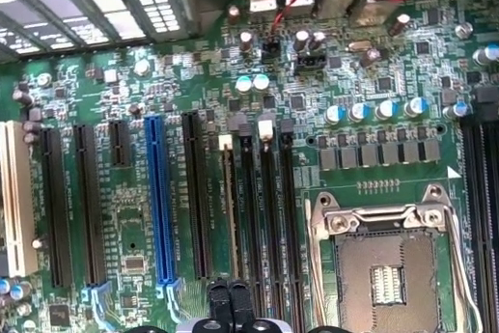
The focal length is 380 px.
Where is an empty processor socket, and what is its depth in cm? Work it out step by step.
Pixel: (388, 282)
Edge pixels: (339, 289), (436, 283)
Span in the image = √((436 - 339)² + (289 - 283)²) = 97 px
Actual span ≈ 4.9 cm
Distance = focal length · actual span / span in the image = 380 · 4.9 / 97 = 19.2 cm
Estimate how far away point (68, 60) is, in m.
0.22
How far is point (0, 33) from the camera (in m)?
0.19
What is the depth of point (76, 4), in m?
0.17
